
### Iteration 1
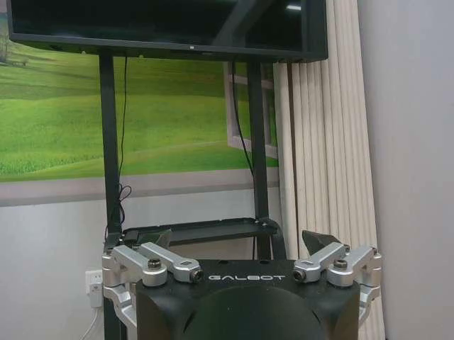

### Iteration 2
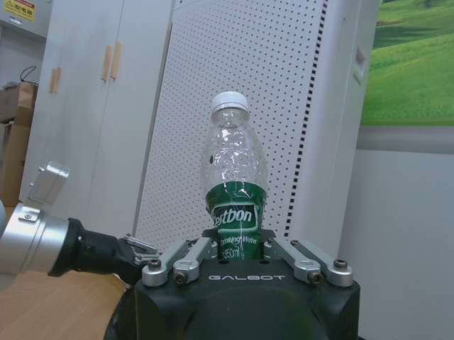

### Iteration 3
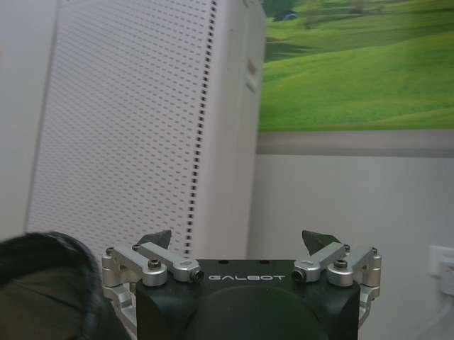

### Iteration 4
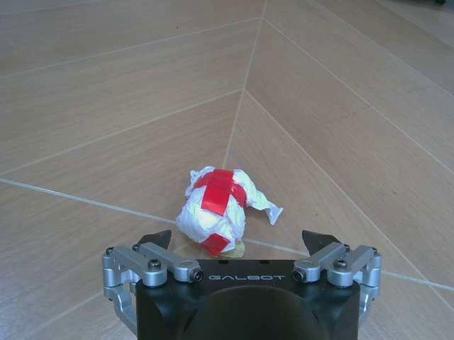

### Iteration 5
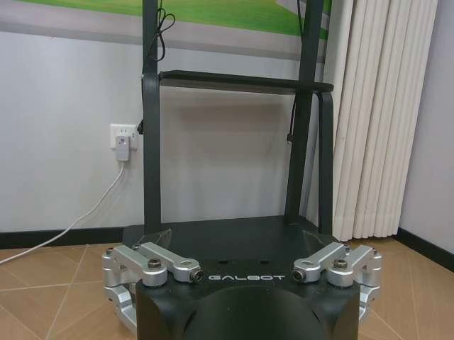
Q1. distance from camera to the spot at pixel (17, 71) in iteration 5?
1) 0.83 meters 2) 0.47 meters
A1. 1)

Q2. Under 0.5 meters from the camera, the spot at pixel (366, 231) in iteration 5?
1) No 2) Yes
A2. 1)

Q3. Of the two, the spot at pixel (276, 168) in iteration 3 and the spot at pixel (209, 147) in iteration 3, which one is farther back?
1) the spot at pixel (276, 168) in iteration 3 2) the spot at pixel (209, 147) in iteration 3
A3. 1)

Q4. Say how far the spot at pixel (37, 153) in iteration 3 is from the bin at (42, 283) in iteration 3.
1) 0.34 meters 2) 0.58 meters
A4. 2)

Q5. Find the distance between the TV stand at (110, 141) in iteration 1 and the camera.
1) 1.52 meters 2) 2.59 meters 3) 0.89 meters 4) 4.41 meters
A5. 3)

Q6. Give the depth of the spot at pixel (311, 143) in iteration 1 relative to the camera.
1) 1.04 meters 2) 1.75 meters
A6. 1)

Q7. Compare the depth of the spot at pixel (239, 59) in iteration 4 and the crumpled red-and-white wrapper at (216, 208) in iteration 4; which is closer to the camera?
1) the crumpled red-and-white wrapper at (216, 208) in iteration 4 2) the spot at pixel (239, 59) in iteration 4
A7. 1)

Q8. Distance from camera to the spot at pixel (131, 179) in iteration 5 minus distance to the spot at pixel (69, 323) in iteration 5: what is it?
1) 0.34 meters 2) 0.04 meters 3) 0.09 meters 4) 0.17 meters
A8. 1)

